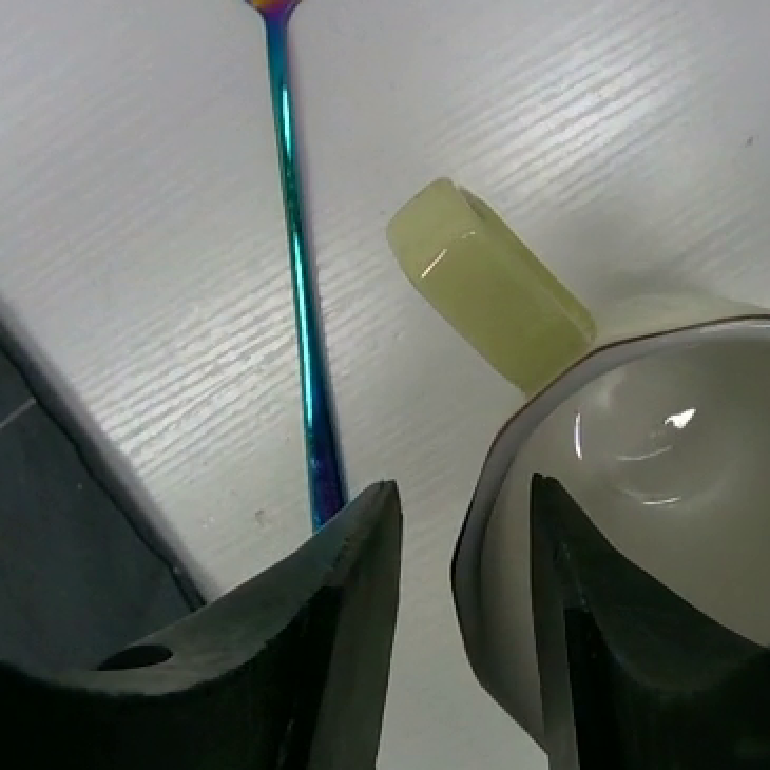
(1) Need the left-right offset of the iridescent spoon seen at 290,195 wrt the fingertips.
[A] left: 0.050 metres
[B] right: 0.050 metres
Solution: A
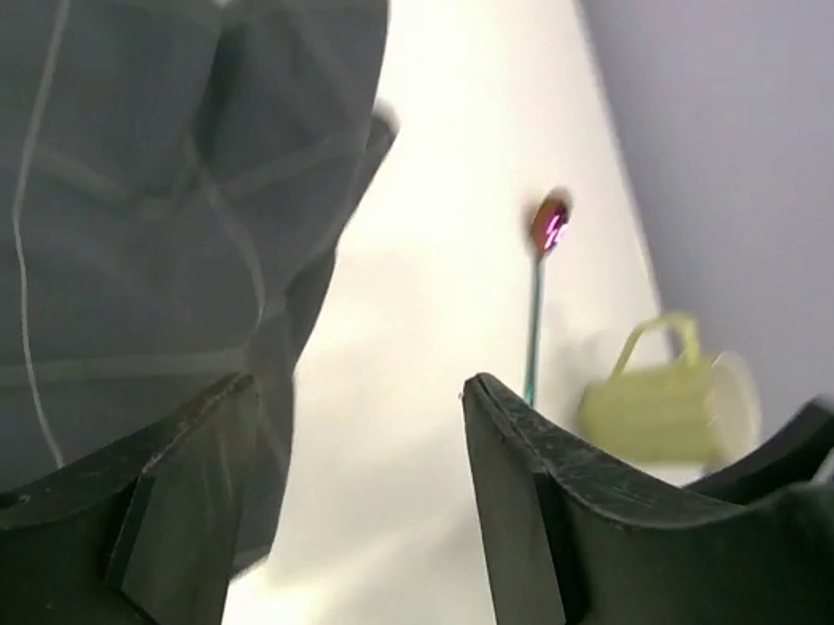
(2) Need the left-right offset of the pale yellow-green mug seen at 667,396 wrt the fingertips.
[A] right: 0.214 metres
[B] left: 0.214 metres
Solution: A
